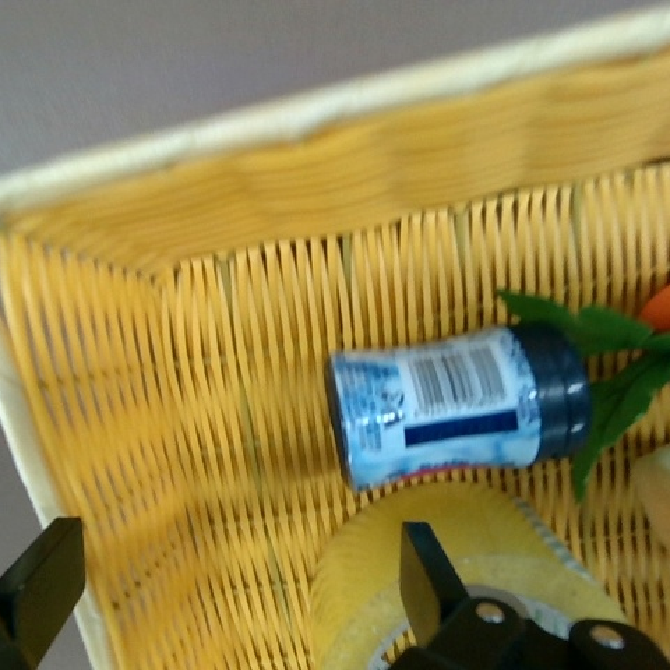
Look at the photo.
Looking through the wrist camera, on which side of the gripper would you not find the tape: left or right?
Left.
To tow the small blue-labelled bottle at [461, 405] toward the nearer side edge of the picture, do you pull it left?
No.
